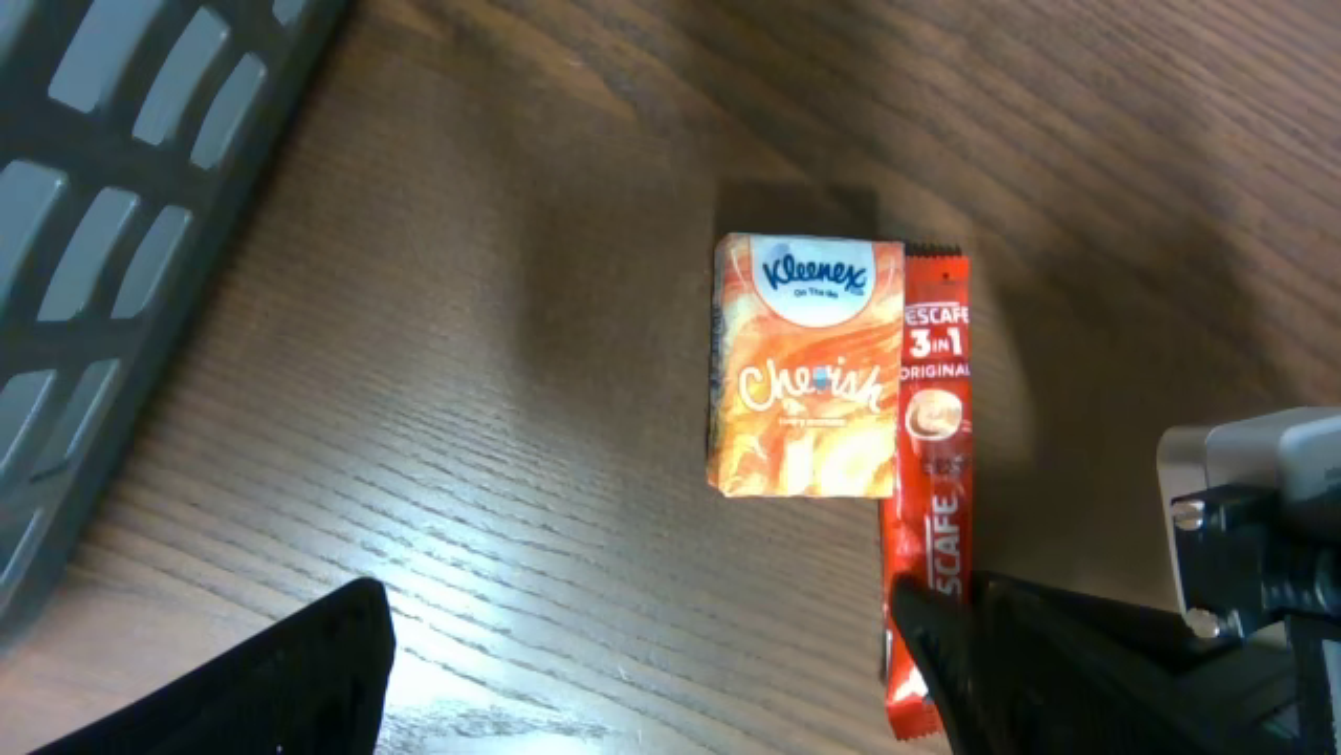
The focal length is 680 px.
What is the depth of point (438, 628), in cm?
20.7
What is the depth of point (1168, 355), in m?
0.240
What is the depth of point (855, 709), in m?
0.228
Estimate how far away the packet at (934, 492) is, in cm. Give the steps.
Physical size ≈ 2.4 cm
Opposite edges: (899, 492), (971, 492)
Apparent size = 971 − 899 = 72 px
Depth = focal length × physical size ÷ apparent size = 680 × 2.4 ÷ 72 = 22.7 cm
